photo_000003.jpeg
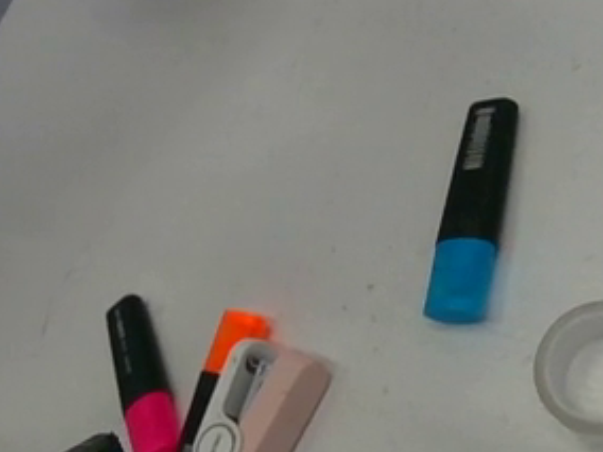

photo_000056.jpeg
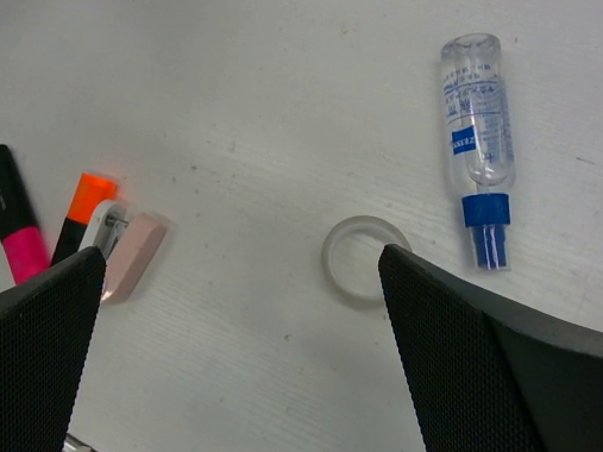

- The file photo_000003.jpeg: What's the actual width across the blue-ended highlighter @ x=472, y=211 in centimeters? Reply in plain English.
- The blue-ended highlighter @ x=472, y=211 is approximately 2.5 centimeters in width.
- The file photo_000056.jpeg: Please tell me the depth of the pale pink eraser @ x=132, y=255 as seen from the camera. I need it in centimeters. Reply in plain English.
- The z-distance from the camera to the pale pink eraser @ x=132, y=255 is 28.5 centimeters.
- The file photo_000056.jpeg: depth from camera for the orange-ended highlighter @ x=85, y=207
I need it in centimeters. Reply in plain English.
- The depth of the orange-ended highlighter @ x=85, y=207 is 30.7 centimeters.
